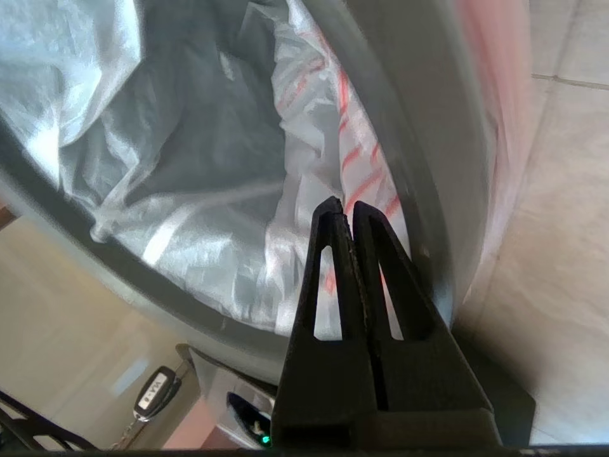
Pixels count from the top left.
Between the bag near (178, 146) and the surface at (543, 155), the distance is 30cm.
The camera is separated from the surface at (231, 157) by 24cm.
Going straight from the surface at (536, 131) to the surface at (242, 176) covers 26cm.
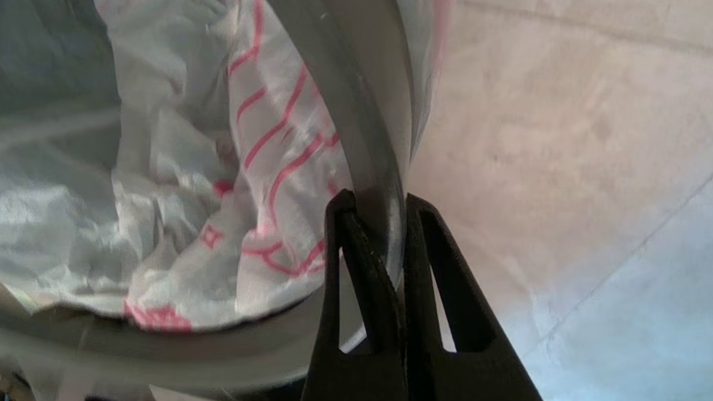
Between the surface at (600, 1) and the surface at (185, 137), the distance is 30cm.
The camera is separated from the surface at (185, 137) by 19cm.
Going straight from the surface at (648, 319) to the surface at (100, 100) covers 68cm.
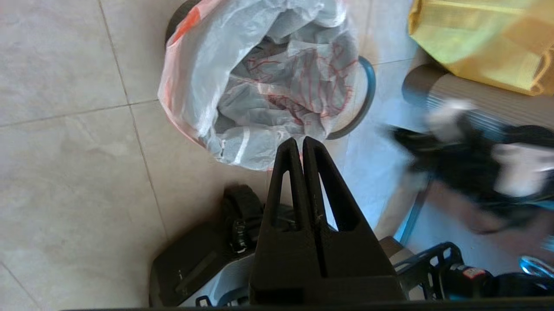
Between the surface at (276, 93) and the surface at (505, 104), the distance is 61cm.
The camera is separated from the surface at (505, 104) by 70cm.
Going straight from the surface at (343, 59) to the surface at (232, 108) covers 20cm.
